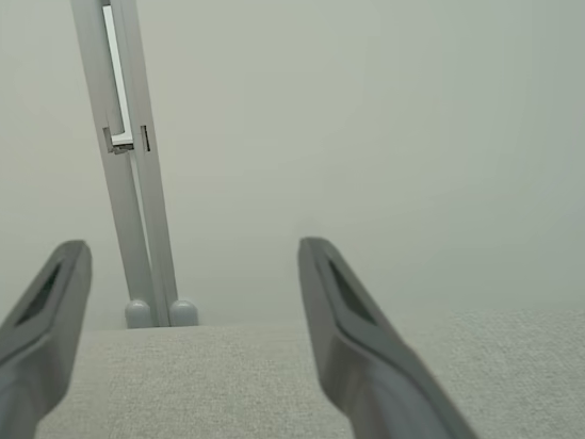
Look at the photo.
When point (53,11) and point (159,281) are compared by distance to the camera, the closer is point (53,11).
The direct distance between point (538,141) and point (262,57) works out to 354 mm.
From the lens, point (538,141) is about 719 mm away.
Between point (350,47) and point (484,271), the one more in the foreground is point (350,47).
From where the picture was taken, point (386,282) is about 773 mm away.
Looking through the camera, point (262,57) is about 655 mm away.
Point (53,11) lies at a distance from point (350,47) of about 375 mm.
